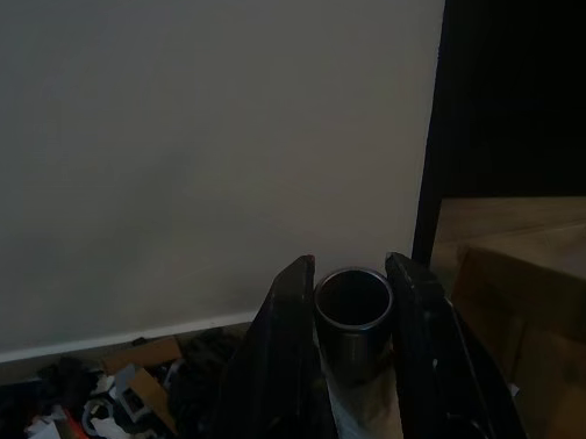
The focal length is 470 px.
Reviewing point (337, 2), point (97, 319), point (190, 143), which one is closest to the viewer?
point (337, 2)

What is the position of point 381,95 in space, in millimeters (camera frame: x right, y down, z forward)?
(66, -92, 343)

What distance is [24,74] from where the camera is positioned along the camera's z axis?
11.79 inches

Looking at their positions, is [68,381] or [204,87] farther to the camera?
[68,381]

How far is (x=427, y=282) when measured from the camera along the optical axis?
0.086 meters

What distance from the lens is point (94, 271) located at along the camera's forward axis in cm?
44.7

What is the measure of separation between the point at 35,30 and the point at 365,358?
0.286m

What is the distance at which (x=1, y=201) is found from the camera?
373 millimetres

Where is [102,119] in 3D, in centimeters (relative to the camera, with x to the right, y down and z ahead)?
(-13.1, -7.0, 33.0)

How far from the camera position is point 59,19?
277mm

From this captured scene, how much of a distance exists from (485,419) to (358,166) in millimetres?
339

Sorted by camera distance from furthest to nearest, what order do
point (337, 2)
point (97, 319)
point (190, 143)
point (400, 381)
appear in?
point (97, 319) → point (190, 143) → point (337, 2) → point (400, 381)

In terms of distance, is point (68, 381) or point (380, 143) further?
point (68, 381)

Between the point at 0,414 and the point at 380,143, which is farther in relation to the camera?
the point at 0,414

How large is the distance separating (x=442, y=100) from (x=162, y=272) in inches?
11.91

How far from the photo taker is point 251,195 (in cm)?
40.2

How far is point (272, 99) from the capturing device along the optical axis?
33.4 centimetres

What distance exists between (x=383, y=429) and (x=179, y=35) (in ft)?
0.863

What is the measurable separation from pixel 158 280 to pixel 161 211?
0.098 m

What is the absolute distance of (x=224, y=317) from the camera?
53.5 centimetres

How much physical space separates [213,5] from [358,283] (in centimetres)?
23.8

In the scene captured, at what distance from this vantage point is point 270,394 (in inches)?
2.66

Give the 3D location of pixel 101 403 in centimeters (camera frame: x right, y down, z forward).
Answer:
(-21.6, 20.8, 52.9)
